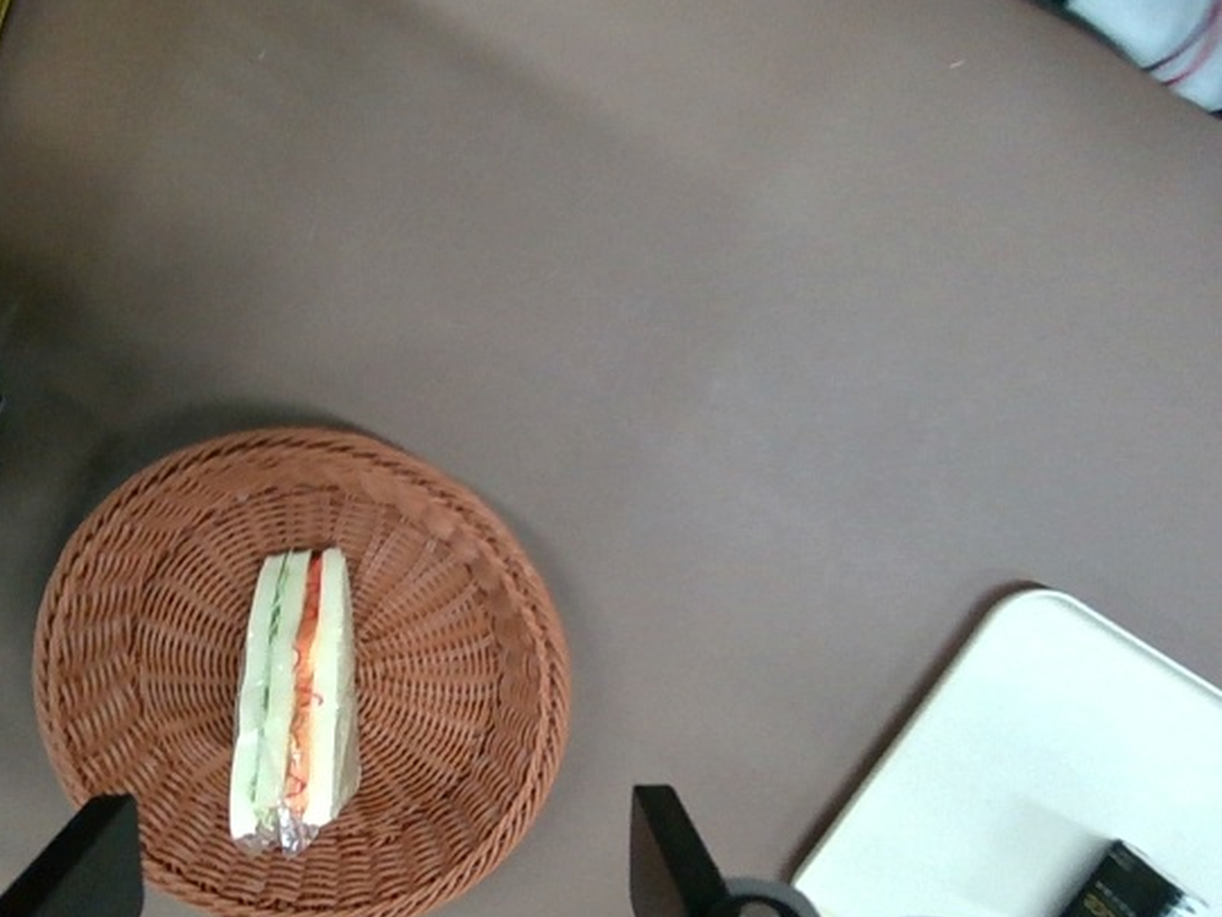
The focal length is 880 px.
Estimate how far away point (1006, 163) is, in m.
0.474
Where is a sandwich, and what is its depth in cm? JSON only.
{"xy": [294, 696], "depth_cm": 44.0}
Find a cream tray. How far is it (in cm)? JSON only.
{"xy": [997, 775], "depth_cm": 54.3}
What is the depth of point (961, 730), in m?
0.536
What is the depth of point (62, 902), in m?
0.113
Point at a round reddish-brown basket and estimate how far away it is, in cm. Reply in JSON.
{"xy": [455, 617], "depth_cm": 50.6}
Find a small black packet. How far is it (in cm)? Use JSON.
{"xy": [1128, 915], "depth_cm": 53.2}
